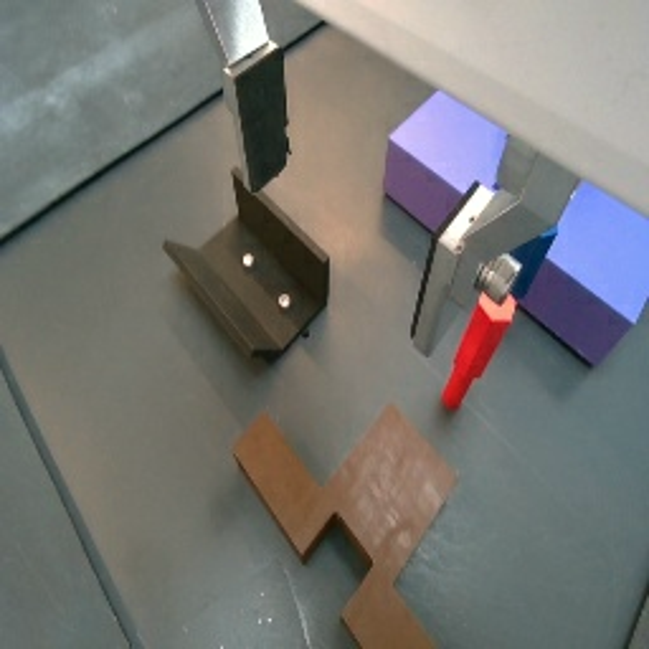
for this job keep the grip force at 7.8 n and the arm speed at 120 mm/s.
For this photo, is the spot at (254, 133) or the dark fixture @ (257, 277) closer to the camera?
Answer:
The spot at (254, 133), by the look of it.
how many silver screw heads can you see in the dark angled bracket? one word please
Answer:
two
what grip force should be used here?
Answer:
7.8 n
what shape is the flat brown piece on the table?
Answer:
a stepped, zigzag shape
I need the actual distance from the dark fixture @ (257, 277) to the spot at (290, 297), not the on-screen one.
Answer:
My estimate is 1.4 inches.
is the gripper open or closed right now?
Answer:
it's open
